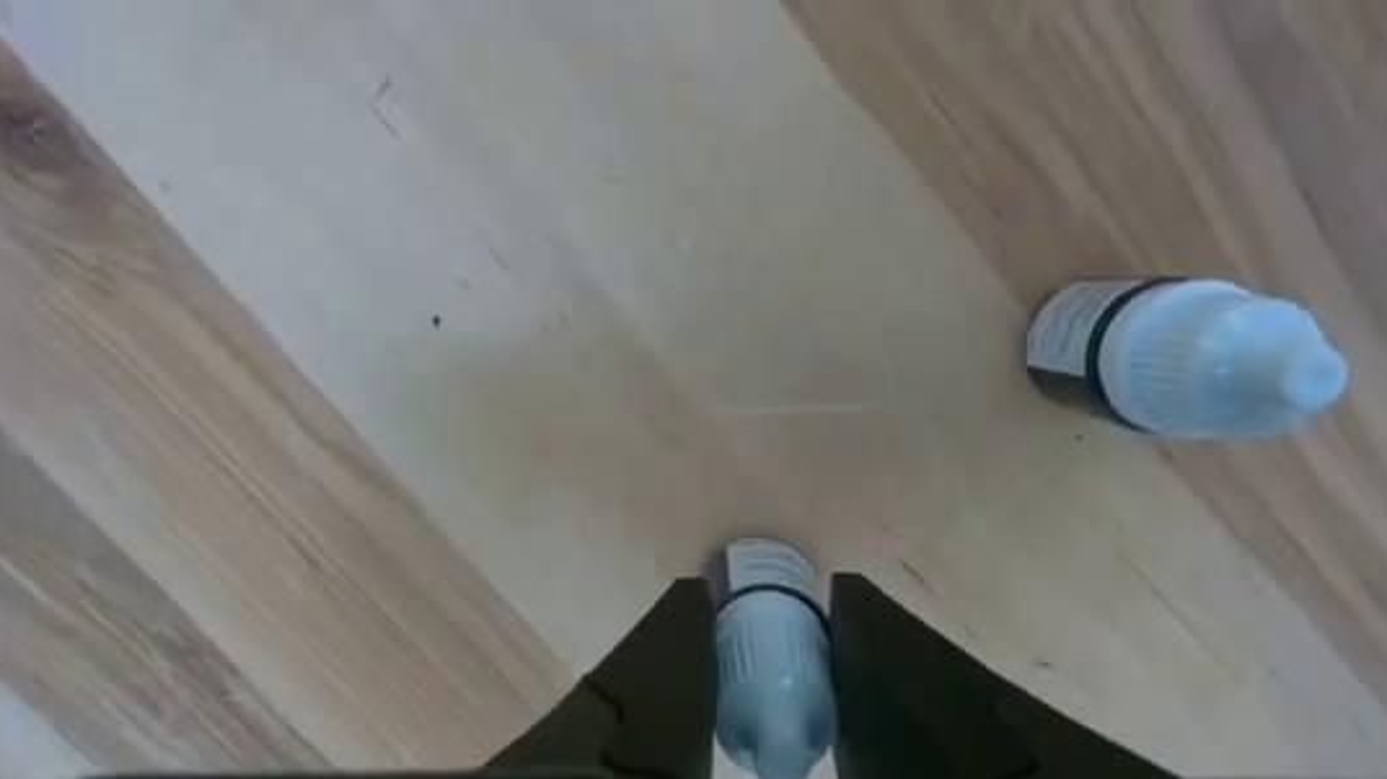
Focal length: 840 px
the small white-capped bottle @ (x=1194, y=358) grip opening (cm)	1.7
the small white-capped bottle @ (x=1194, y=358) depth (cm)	8.4
